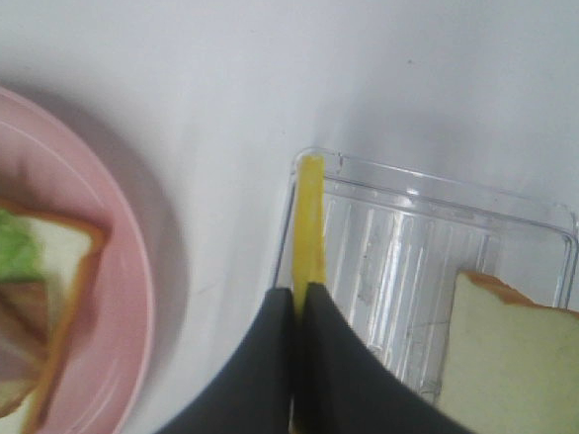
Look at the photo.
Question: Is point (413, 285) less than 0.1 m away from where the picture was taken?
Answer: No

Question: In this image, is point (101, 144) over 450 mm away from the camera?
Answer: No

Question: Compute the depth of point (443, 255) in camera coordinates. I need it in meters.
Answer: 0.273 m

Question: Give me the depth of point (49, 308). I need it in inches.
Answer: 9.0 in

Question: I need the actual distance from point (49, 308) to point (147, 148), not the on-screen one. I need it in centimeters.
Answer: 8.8 cm

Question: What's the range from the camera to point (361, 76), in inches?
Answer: 10.3 in

